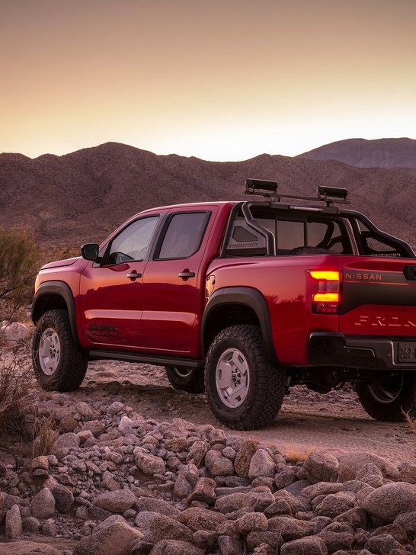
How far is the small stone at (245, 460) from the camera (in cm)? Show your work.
Endpoints: (251, 439), (237, 476)
Actual size: about 28.4 cm
Apparent size = sqrt((251 - 237)^2 + (476 - 439)^2) = 40 px
Focal length: about 800 px
Distance from the camera = focal length * actual size / apparent size = 800 * 28.4 / 40 = 568.0 cm
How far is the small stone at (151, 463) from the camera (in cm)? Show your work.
Endpoints: (134, 461), (165, 468)
Actual size: about 23.3 cm
Apparent size = sqrt((165 - 134)^2 + (468 - 461)^2) = 32 px
Distance from the camera = focal length * actual size / apparent size = 800 * 23.3 / 32 = 582.5 cm
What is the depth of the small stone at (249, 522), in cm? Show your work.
Endpoints: (234, 527), (267, 518)
Actual size: about 18.2 cm
Apparent size = sqrt((267 - 234)^2 + (527 - 518)^2) = 34 px
Distance from the camera = focal length * actual size / apparent size = 800 * 18.2 / 34 = 428.2 cm
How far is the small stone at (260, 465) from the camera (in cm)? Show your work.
Endpoints: (261, 448), (261, 477)
Actual size: about 20.6 cm
Apparent size = 477 - 448 = 29 px
Distance from the camera = focal length * actual size / apparent size = 800 * 20.6 / 29 = 568.3 cm
